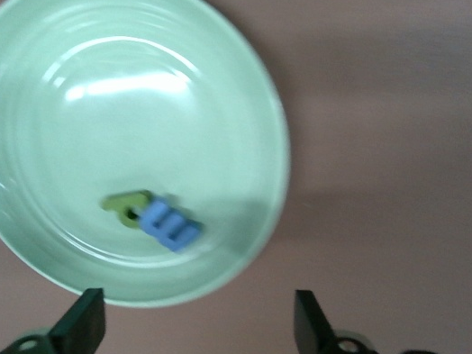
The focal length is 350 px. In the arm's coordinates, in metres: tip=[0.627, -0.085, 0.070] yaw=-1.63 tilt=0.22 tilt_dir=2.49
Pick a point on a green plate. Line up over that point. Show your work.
Green plate: at (106, 85)
Spot straight below the gripper: (217, 250)
Gap right in the picture ≈ -0.067 m
Gap up in the picture ≈ 0.103 m
Picture right, in the arm's axes = (cos(yaw), sin(yaw)) = (cos(-1.63), sin(-1.63)) = (-0.059, -0.998)
Picture up, in the arm's axes = (-sin(yaw), cos(yaw)) = (0.998, -0.059)
Move = gap right * picture right + gap up * picture up = -0.067 * (-0.059, -0.998) + 0.103 * (0.998, -0.059) = (0.107, 0.061) m
New position = tip + move = (0.627, -0.085) + (0.107, 0.061) = (0.734, -0.024) m
Distance to move = sqrt(0.107^2 + 0.061^2) = 0.123 m
Lined up to begin with (within 0.02 m)? 0.123 >= 0.02, so no
